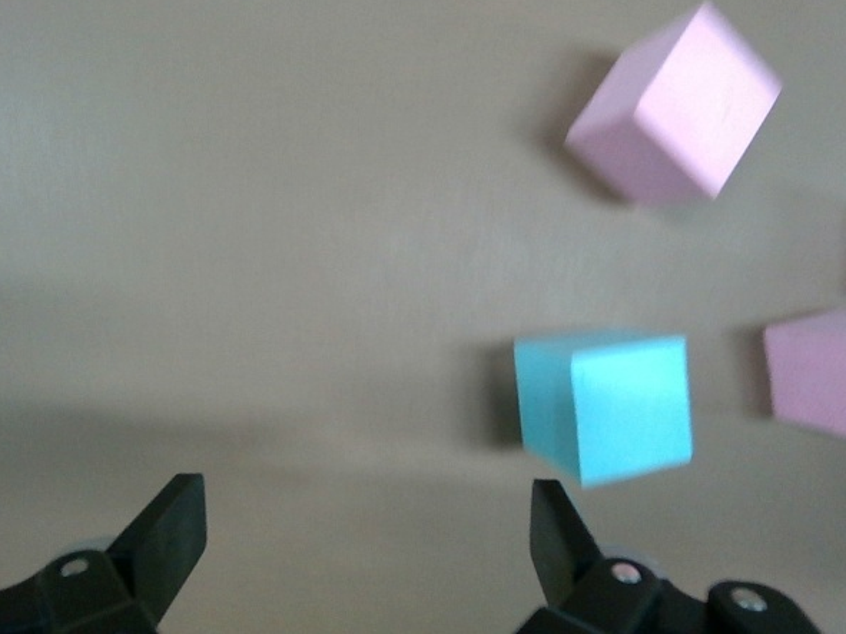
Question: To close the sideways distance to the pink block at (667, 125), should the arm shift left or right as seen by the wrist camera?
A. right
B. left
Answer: A.

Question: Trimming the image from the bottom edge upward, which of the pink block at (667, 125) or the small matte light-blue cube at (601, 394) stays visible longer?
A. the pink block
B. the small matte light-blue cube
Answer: A.

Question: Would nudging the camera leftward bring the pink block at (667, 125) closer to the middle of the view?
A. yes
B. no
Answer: B.

